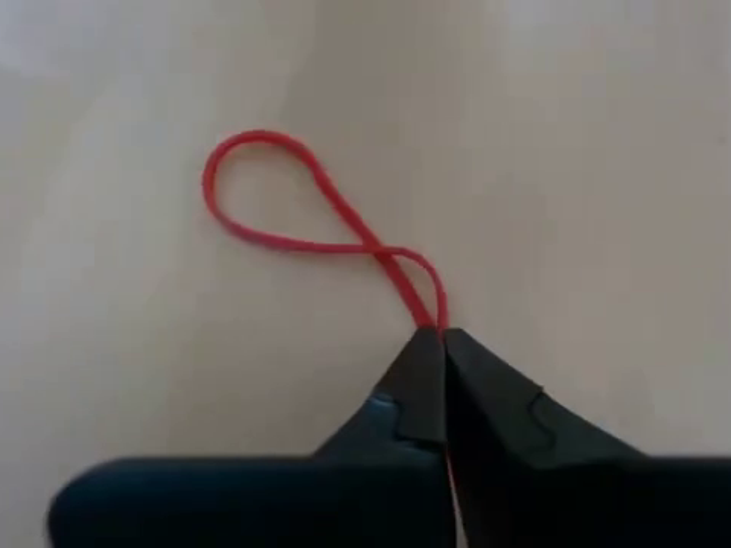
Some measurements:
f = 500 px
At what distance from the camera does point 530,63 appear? 14 cm
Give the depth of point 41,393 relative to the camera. 11 cm
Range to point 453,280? 12 cm
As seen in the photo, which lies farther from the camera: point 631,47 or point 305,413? point 631,47
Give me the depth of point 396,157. 13 cm
